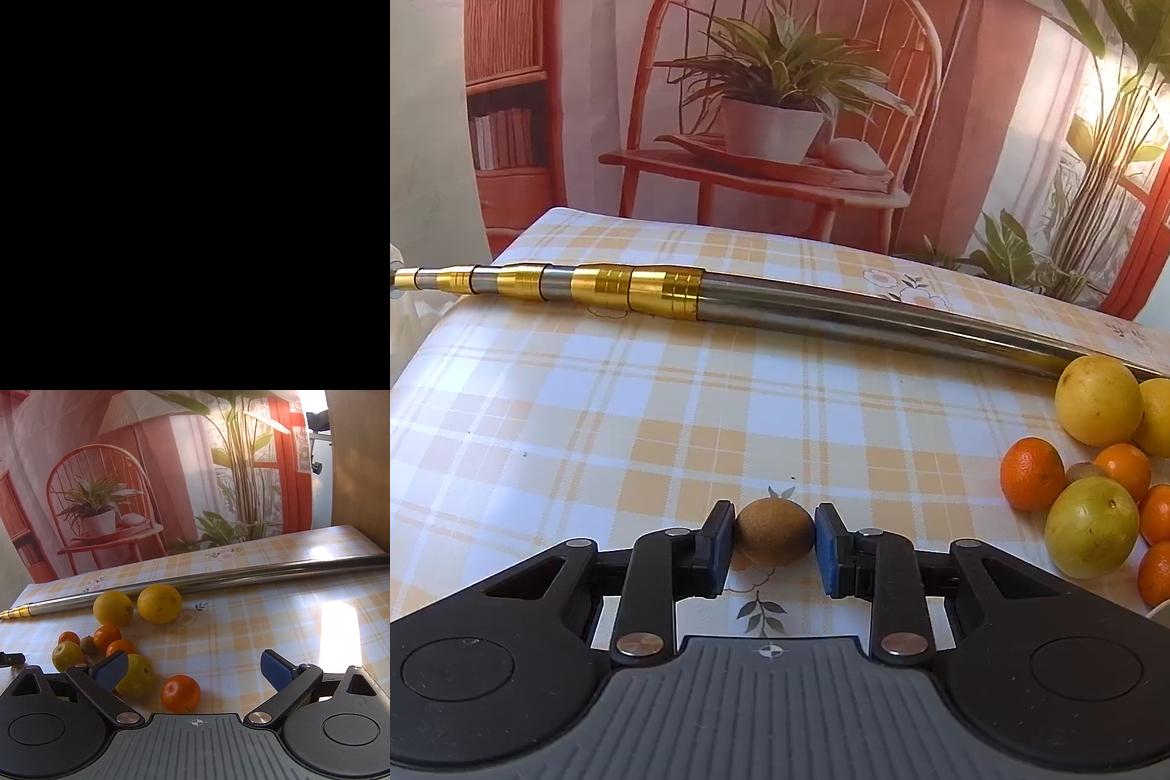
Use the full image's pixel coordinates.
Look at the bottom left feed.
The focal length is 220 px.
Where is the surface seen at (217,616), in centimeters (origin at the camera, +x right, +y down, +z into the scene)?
(3.1, 4.2, 29.9)

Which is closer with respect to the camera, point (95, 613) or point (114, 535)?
point (95, 613)

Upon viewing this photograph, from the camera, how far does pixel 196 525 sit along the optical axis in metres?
0.721

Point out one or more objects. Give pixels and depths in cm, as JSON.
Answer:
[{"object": "table", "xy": [270, 610], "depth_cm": 28.5}, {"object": "lone tangerine", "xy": [181, 693], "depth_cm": 18.9}, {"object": "yellow-green fruit", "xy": [139, 678], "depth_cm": 20.8}, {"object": "printed backdrop", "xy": [145, 479], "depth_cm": 63.1}]

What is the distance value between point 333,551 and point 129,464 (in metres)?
0.597

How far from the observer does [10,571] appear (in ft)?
3.237

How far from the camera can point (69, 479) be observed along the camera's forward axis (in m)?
0.620

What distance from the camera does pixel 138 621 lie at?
322mm

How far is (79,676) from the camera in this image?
7.7 cm

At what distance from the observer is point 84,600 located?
0.364 m

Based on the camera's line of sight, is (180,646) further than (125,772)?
Yes

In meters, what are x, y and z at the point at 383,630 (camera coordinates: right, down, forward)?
(0.242, 0.052, 0.208)

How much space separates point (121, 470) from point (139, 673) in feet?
2.048

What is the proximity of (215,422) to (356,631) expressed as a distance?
1.963 feet

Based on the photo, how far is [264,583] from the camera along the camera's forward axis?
0.321m

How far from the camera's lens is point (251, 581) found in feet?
1.050

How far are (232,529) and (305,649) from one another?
542 mm

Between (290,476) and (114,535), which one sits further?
(114,535)
